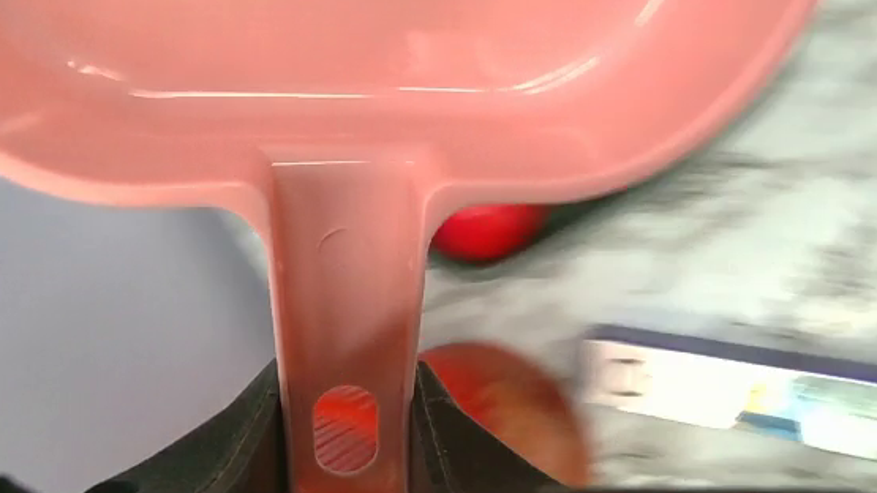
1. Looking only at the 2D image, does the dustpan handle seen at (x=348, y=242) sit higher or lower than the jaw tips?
higher
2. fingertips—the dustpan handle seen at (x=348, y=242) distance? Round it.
approximately 2 inches
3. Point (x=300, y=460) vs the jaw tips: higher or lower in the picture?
lower
